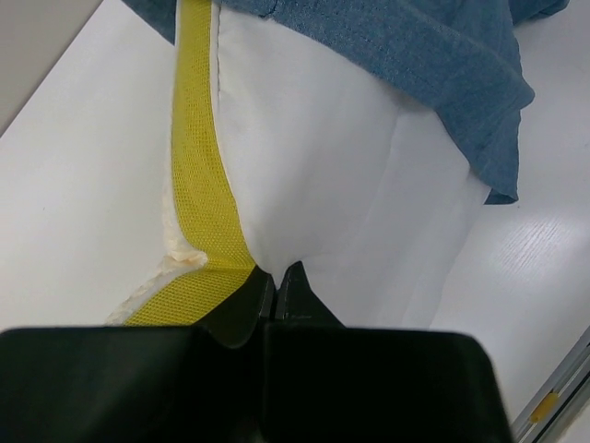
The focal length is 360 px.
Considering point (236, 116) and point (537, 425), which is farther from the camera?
point (537, 425)

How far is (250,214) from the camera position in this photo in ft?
0.49

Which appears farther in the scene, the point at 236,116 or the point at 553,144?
the point at 553,144

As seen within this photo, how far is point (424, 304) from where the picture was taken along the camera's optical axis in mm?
374

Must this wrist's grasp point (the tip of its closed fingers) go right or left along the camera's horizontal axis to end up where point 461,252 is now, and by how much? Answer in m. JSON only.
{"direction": "right", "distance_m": 0.193}

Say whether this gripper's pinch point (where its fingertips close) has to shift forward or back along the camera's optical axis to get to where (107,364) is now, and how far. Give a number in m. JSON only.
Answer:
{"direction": "back", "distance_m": 0.119}

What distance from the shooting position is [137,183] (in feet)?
1.40

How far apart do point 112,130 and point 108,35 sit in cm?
12.0

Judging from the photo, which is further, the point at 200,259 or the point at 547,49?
the point at 547,49

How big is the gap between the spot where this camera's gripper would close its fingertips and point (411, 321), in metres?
0.27

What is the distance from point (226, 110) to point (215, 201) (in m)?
0.04

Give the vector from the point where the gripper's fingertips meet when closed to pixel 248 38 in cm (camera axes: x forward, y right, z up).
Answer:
(1.1, -1.5, 9.9)

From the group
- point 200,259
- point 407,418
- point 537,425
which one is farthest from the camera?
point 537,425

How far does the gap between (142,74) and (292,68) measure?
0.35m

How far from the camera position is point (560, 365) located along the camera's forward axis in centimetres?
38.8

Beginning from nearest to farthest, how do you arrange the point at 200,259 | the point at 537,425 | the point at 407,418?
the point at 407,418
the point at 200,259
the point at 537,425

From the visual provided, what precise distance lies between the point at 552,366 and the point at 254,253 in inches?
16.28

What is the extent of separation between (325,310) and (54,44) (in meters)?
0.51

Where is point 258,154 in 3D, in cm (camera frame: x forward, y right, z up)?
(15.6, -1.6, 3.0)

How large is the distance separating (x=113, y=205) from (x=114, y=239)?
0.135 ft

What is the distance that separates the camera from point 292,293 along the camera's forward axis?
0.10 meters

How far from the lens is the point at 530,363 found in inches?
15.37

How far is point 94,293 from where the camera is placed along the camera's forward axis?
1.405 ft

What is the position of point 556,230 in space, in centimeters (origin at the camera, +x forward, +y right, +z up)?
(39.5, 29.1, -0.8)

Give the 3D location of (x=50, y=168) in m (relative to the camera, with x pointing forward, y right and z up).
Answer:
(0.438, -0.304, 0.067)

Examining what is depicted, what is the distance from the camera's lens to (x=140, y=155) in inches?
16.87

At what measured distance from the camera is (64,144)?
438 millimetres
